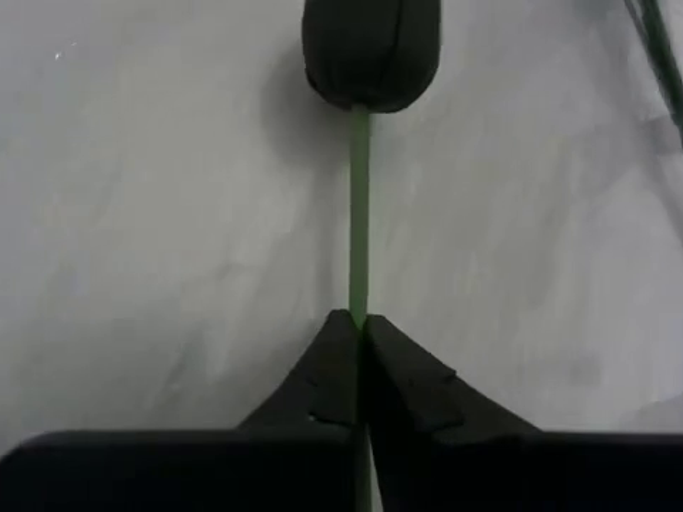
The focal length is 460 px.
Input: Where in the image can you see a blackish bud?
Output: column 370, row 53
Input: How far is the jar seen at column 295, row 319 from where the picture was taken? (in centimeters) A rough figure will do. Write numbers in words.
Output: No jar in this image.
Input: what's the real distance the surface at column 175, row 117 to the surface at column 333, row 177
(in centimeters) A rough figure will do. Write numbers in words.
Output: Four centimetres.
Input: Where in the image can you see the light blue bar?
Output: Not in frame.
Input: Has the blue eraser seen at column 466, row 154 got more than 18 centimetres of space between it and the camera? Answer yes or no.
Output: Can't see any blue eraser.
